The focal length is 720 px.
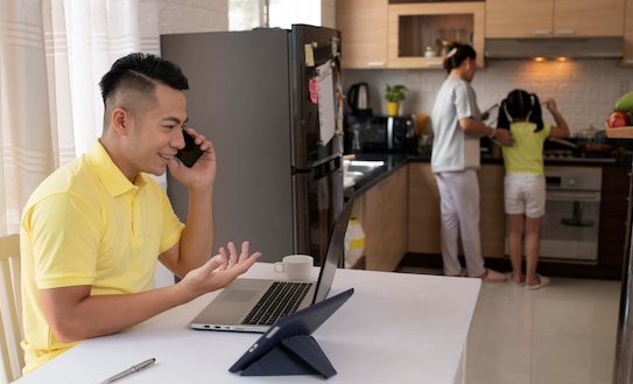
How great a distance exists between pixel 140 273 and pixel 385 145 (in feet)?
12.1

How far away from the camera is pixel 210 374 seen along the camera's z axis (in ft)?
4.69

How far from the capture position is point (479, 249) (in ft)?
16.4

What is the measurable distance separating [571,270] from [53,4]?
4012 millimetres

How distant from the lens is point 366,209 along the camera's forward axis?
165 inches

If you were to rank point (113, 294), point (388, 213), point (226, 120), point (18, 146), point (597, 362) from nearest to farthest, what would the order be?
point (113, 294) < point (18, 146) < point (226, 120) < point (597, 362) < point (388, 213)

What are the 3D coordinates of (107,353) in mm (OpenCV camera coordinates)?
(-443, 342, 1541)

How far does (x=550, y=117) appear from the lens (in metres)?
5.49

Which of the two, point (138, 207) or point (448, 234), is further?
point (448, 234)

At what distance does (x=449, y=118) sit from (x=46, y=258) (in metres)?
3.48

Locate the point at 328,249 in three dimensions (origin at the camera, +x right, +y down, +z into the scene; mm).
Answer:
(26, 126, 1604)

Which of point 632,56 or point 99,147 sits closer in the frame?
point 99,147

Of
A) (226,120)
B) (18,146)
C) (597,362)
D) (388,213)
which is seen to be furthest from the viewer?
(388,213)

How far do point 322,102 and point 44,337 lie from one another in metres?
1.78

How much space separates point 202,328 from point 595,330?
120 inches

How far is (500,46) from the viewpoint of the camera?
200 inches

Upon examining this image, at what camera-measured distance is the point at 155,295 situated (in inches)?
64.3

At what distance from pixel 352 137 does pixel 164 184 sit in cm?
262

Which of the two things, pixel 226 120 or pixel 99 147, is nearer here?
pixel 99 147

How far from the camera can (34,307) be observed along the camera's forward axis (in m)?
1.72

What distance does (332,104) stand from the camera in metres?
3.37

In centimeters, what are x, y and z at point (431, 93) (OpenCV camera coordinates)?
(90, -77, 568)

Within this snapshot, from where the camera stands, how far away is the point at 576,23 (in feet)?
16.3
